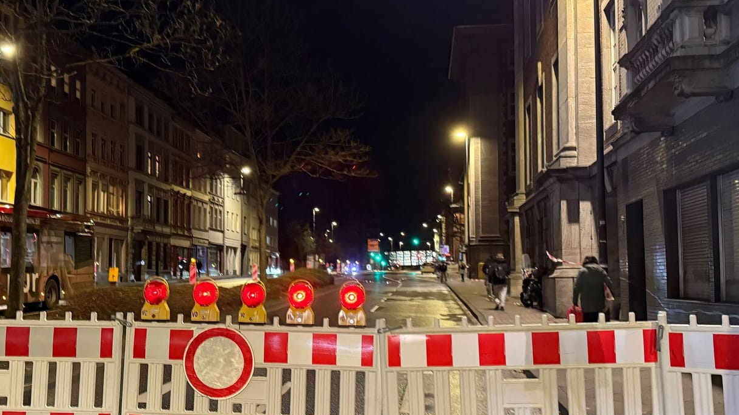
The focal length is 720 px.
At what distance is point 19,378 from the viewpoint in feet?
19.8

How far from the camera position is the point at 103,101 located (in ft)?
152

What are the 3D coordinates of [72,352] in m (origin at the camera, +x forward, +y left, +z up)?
(6.04, 2.57, -1.25)

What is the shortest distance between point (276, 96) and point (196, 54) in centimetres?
1574

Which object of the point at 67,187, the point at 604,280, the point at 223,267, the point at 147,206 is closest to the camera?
the point at 604,280

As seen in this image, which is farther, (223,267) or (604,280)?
(223,267)

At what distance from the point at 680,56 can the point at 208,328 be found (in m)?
8.39

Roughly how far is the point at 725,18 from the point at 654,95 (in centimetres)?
175

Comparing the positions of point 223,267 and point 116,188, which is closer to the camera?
point 116,188

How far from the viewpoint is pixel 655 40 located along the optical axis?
1168 cm

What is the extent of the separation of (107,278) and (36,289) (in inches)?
950

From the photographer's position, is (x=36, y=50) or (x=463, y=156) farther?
(x=463, y=156)

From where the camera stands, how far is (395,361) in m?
5.87

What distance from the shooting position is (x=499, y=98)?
183 ft

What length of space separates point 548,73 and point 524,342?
69.6ft

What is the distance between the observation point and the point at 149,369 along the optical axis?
19.7 feet

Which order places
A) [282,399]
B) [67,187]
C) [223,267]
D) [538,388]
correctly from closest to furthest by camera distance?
[538,388] < [282,399] < [67,187] < [223,267]

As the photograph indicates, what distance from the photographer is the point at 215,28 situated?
14.5m

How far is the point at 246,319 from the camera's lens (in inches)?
576

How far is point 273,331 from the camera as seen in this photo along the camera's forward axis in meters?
6.02

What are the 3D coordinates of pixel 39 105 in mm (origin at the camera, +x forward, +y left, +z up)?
(12111, 5704, 1762)

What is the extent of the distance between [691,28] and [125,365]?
9352 millimetres

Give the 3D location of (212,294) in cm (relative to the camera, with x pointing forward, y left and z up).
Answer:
(1301, 289, -161)
